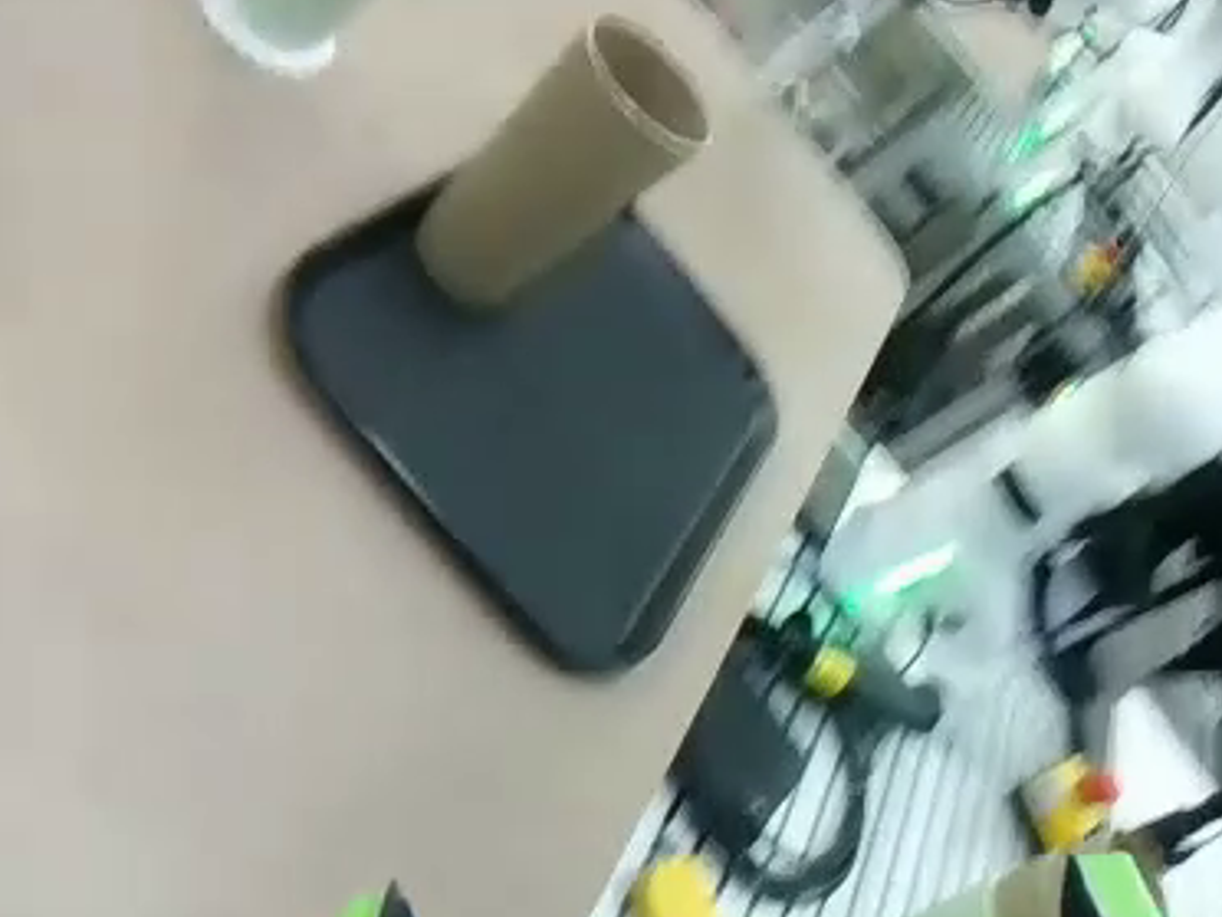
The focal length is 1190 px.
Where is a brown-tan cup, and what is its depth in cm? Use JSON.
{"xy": [612, 116], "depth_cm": 53.2}
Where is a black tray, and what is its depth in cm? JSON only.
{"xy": [576, 435], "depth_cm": 64.8}
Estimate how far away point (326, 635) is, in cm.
46.2
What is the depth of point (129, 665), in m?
0.386
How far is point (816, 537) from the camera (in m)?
1.082
